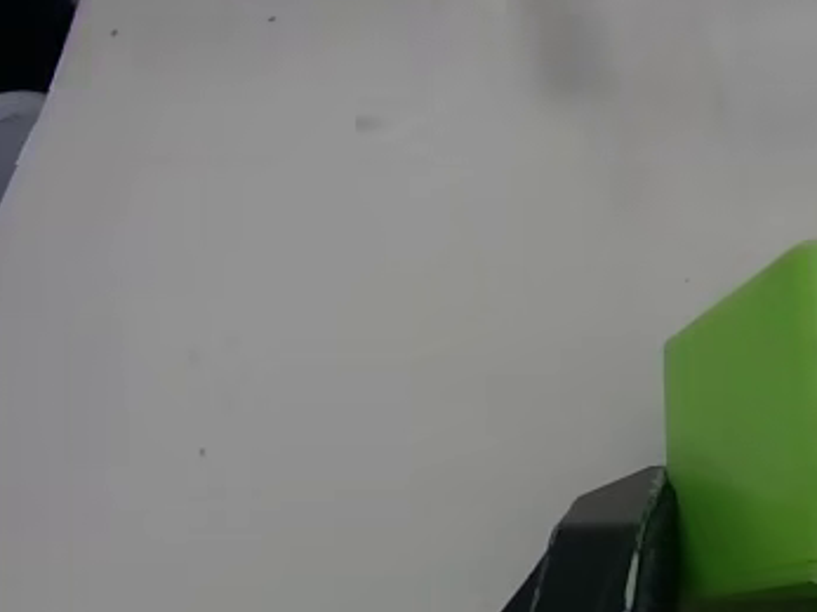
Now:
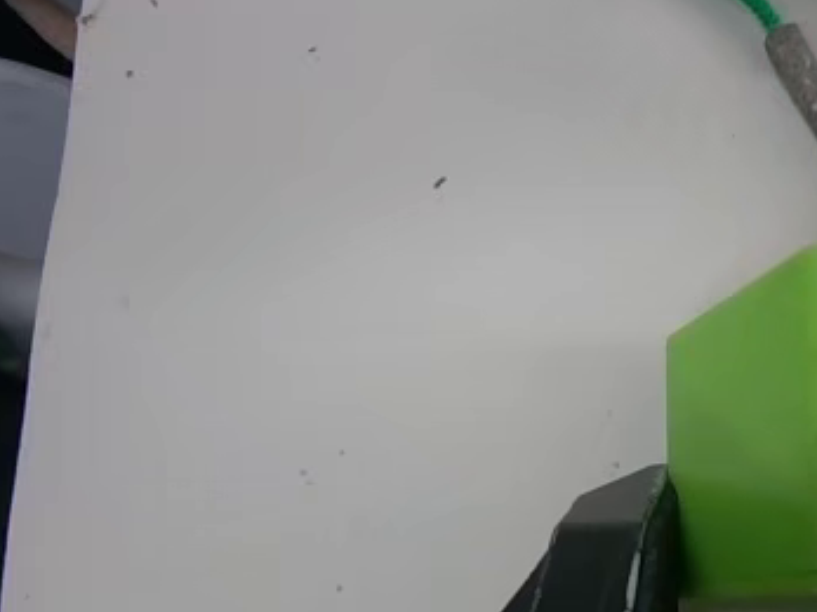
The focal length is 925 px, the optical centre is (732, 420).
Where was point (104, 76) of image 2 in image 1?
[102, 30]
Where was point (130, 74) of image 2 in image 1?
[125, 30]
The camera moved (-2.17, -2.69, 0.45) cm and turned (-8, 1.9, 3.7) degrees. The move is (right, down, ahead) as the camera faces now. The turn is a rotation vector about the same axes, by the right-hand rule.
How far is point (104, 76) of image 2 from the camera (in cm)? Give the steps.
Same point in image 1: (102, 30)
Lens distortion: too large to triangulate
Depth ≈ 12.9 cm
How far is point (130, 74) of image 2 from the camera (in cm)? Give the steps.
Same point in image 1: (125, 30)
Lens distortion: too large to triangulate
Depth ≈ 12.9 cm
